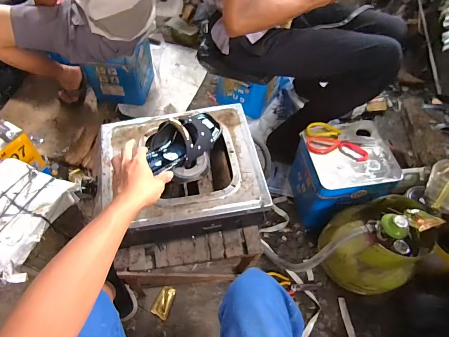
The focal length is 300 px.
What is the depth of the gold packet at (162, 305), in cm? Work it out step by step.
Edge pixels: (172, 286), (156, 317)
Actual size ~ 11.0 cm
Size in pixels = sqrt((172 - 156)**2 + (317 - 286)**2) = 35 px
Depth = focal length * actual size / size in pixels = 300 * 11.0 / 35 = 94.3 cm
